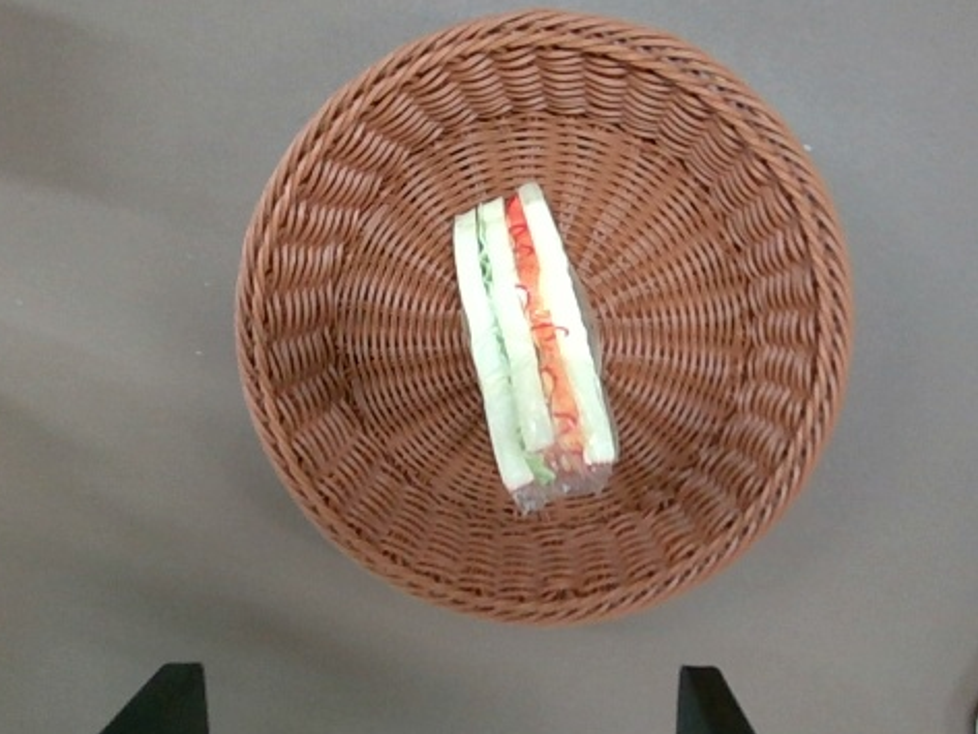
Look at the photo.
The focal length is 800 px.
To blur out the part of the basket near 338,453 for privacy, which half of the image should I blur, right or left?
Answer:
Left
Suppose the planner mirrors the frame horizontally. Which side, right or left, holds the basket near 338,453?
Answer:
Right
